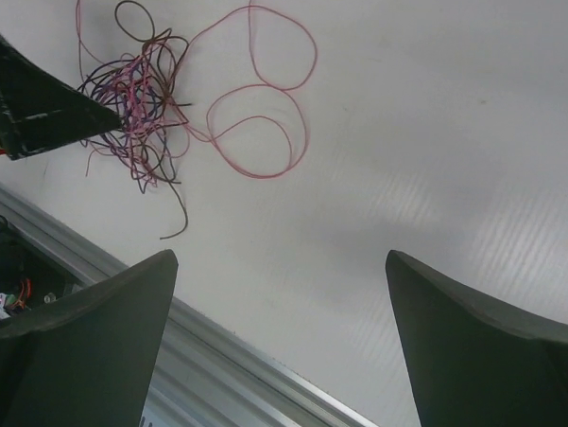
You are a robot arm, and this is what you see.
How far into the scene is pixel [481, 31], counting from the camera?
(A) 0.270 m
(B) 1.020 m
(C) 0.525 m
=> A
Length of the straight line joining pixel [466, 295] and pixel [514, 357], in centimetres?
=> 2.9 cm
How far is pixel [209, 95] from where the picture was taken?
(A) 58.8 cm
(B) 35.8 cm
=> B
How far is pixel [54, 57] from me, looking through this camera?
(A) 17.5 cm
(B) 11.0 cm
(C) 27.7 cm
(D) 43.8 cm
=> D
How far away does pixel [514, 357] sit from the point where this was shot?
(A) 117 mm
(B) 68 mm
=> B
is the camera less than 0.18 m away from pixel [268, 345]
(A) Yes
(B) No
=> B
